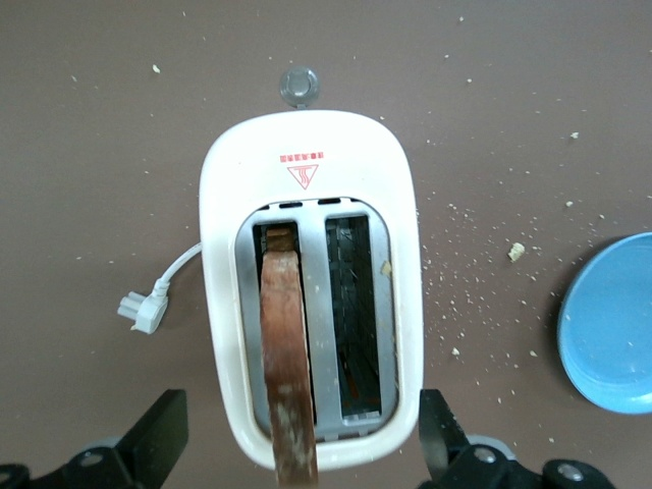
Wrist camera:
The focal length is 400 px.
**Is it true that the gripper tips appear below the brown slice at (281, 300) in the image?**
yes

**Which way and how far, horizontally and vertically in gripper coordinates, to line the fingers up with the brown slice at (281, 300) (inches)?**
left by 0.4 inches, up by 1.5 inches

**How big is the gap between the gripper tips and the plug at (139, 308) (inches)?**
10.0 inches

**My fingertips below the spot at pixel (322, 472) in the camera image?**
no

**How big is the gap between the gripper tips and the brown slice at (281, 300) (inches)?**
1.7 inches

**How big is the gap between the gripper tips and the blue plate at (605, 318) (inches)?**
15.9 inches

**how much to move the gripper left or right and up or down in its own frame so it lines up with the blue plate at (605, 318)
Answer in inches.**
right by 12.1 inches, down by 1.4 inches

